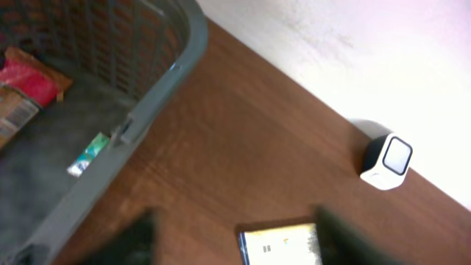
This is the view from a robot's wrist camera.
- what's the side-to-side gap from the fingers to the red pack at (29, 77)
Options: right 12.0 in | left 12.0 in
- left 12.0 in
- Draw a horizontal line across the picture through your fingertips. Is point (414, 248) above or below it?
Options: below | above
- below
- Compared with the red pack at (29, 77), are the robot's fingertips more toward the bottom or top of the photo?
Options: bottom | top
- bottom
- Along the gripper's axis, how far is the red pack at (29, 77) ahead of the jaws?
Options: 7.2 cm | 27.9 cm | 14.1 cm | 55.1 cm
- 27.9 cm
